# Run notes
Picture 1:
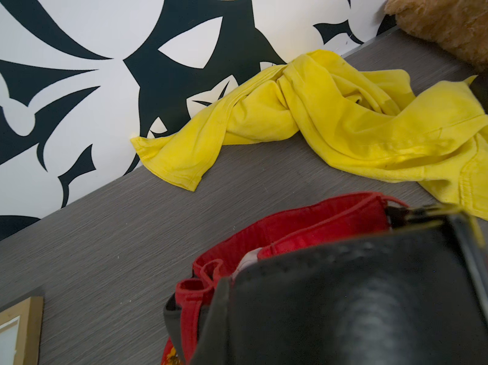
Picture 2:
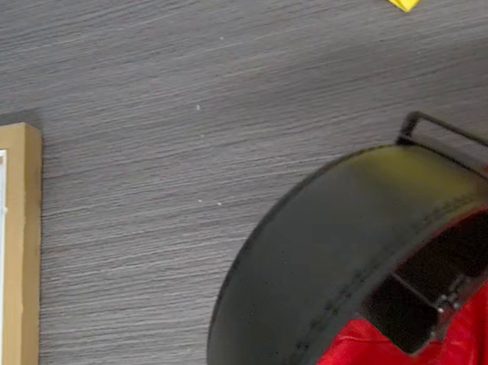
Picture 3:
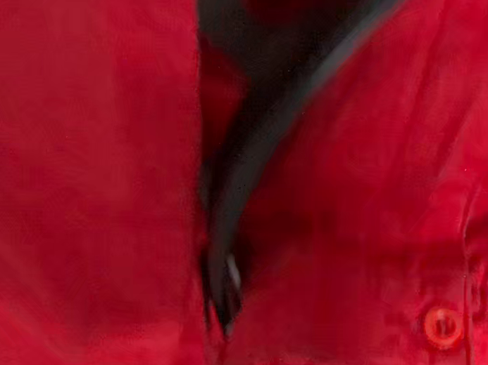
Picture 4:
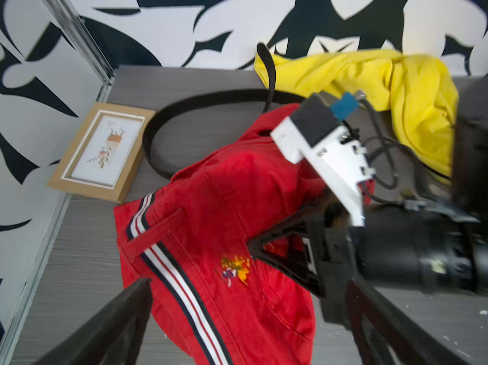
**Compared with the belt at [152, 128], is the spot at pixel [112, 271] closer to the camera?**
Yep.

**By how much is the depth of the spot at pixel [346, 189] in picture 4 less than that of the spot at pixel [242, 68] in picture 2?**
0.191 m.

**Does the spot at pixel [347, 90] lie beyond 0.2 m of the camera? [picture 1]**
Yep.

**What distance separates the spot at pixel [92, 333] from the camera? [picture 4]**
Approximately 0.070 m.

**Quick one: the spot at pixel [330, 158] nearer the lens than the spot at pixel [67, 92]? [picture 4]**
Yep.

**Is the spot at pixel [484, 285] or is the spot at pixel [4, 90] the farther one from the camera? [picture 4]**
The spot at pixel [4, 90].

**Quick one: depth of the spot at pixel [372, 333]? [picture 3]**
Approximately 0.154 m.

